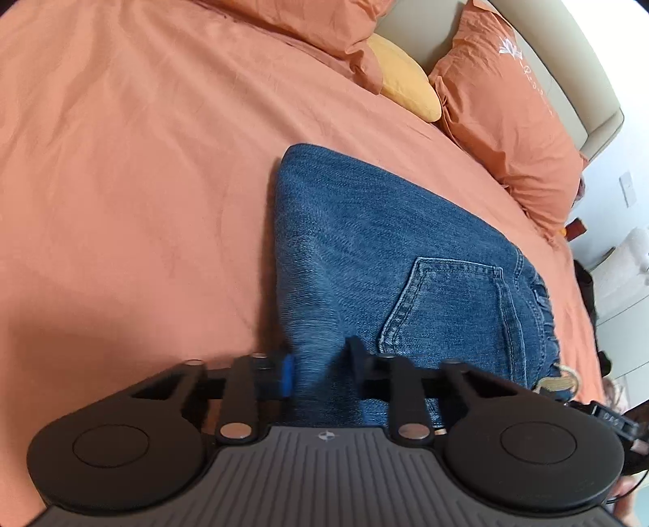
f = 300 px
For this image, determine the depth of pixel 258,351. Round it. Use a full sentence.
The distance from the camera to pixel 258,351 is 14 cm.

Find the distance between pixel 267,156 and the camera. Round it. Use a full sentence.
Pixel 267,156 is at a depth of 20 cm.

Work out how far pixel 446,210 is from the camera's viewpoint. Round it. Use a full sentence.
Pixel 446,210 sits 22 cm from the camera.

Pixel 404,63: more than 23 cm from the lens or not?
Yes

